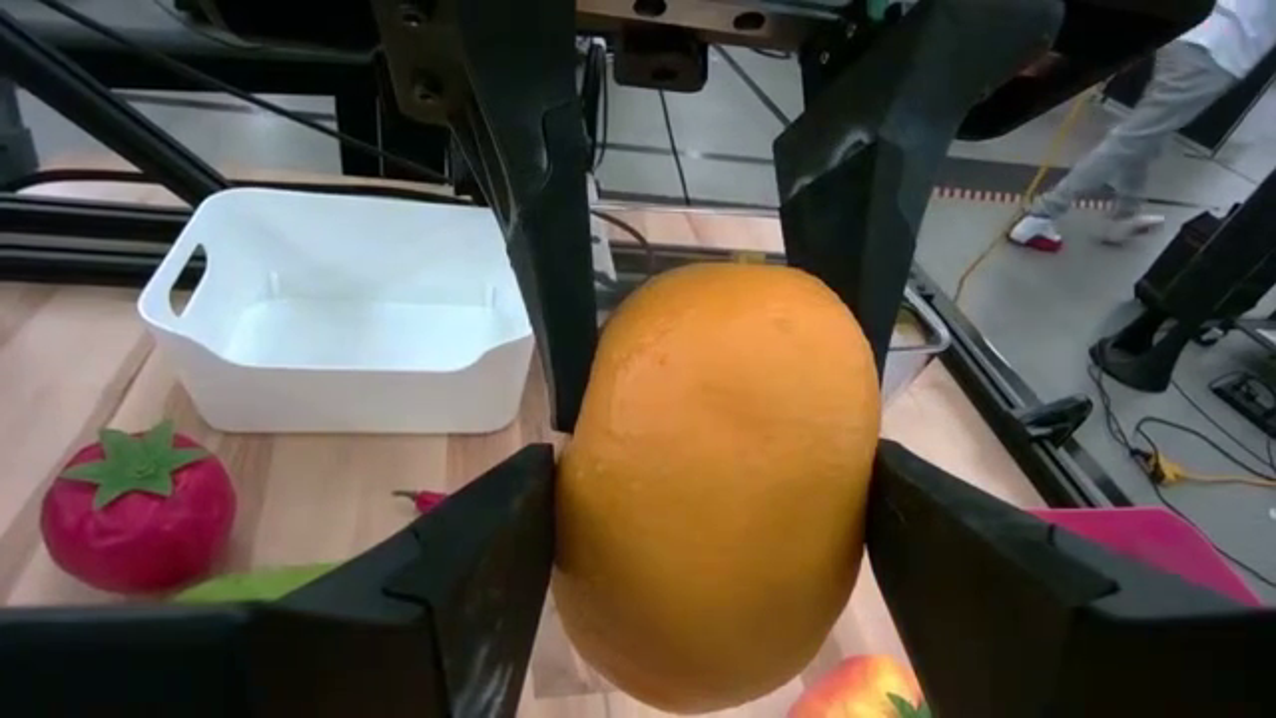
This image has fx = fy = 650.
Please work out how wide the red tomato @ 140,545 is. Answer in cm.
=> 6.8 centimetres
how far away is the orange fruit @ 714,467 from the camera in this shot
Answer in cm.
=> 9.1 centimetres
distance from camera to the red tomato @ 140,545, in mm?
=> 254 millimetres
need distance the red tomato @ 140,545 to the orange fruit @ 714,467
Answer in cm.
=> 27.3 centimetres
